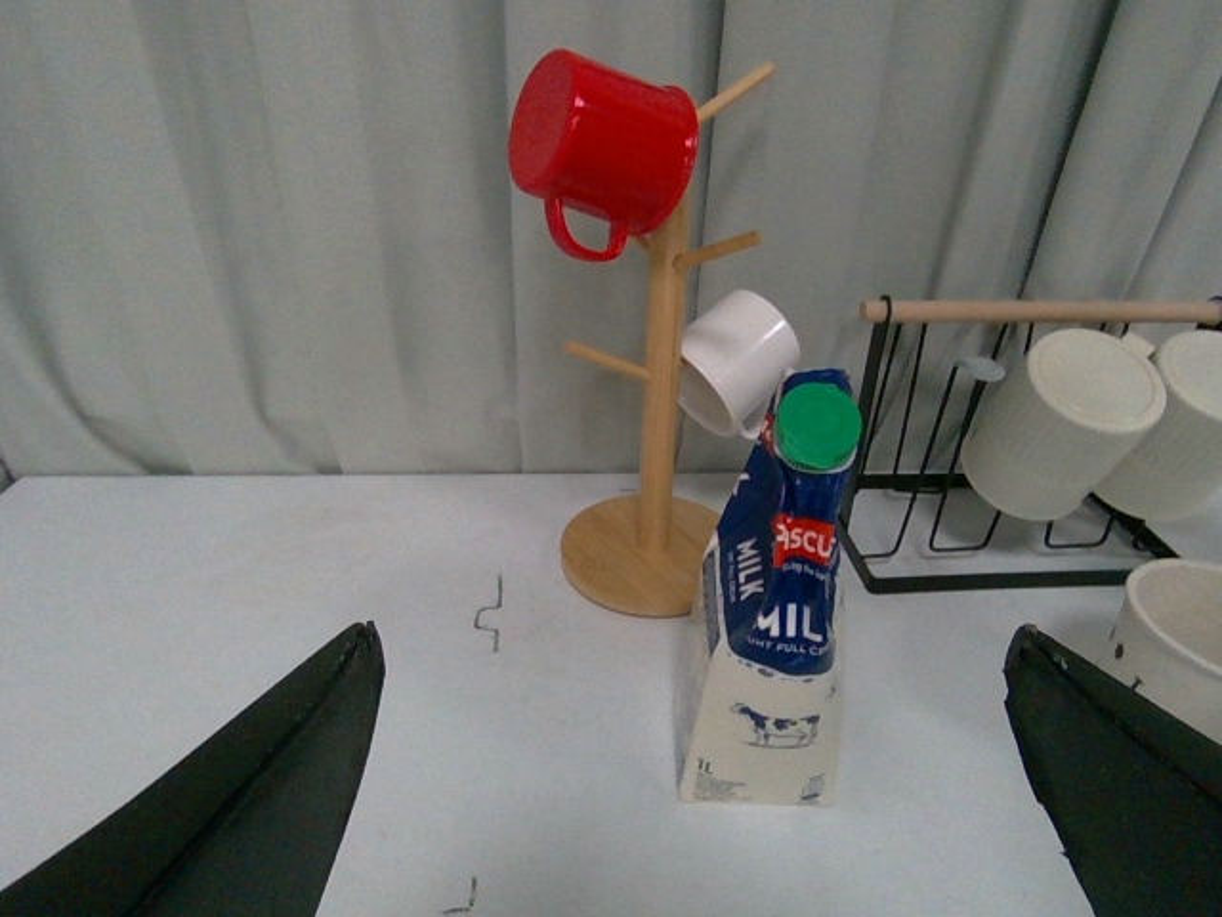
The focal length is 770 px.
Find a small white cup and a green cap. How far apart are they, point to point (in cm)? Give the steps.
Small white cup: at (739, 348), depth ≈ 45.0 cm
Green cap: at (816, 430), depth ≈ 26.6 cm
Gap in the image plane ≈ 5.8 cm
Depth gap = 45.0 − 26.6 = 18.4 cm
Distance = √(gap in the image plane² + depth gap²) = √(5.8² + 18.4²) = 19.3 cm
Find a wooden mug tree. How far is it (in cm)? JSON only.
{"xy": [631, 549], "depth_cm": 51.6}
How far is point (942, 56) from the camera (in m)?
0.452
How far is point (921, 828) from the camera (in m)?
0.357
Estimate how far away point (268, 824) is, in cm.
7.3
